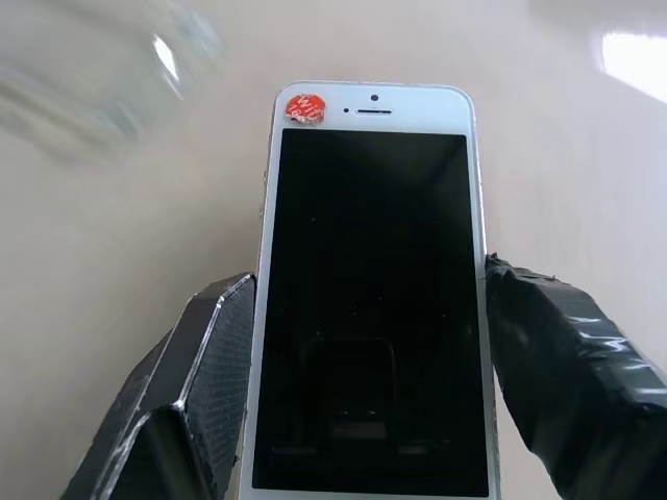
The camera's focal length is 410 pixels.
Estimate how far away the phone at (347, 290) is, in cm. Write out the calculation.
True size ≈ 5.4 cm
Edge pixels: (256, 290), (485, 290)
Size in the image = 485 - 256 = 229 px
Distance from the camera = focal length * true size / size in the image = 410 * 5.4 / 229 = 9.7 cm
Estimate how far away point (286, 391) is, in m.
0.090
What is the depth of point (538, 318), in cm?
7.4
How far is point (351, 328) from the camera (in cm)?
9.5
